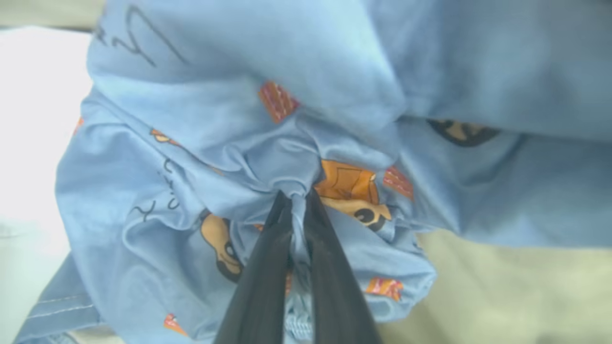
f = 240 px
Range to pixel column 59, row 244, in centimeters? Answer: 15.9
